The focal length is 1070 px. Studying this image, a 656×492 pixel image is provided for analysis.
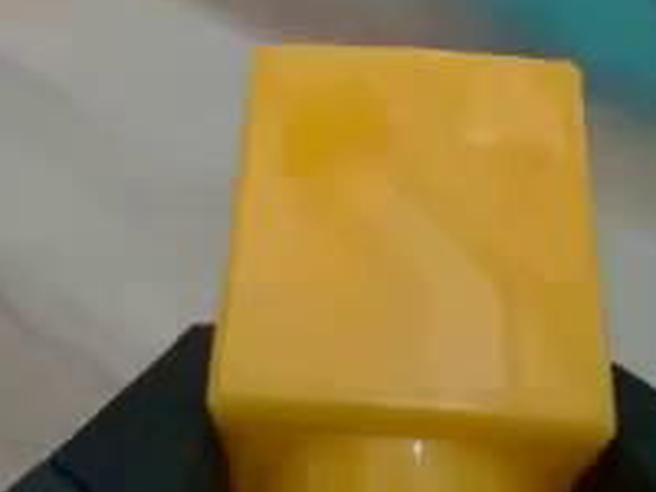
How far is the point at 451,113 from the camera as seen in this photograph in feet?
0.311

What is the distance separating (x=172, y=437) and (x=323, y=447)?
11 mm

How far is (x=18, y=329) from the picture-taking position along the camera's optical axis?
0.606 feet

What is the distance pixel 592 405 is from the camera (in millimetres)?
81

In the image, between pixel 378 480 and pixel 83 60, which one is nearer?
pixel 378 480

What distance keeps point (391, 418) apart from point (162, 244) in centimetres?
12.6

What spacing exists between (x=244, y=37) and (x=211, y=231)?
0.061 meters

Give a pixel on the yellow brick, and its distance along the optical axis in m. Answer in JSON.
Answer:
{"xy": [418, 339], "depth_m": 0.083}

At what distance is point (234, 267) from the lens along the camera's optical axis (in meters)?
0.086

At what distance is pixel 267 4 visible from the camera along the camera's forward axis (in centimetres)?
25.4

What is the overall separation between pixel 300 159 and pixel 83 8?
171 millimetres

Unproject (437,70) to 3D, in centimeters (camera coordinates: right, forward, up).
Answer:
(1.0, 9.7, 1.6)

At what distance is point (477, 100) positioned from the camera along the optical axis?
9.6cm

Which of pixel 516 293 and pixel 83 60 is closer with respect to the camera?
pixel 516 293

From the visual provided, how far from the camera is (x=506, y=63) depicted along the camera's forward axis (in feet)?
0.322

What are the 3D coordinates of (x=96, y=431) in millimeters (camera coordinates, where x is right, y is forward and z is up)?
(-18, 81, -14)

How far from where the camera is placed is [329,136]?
93mm
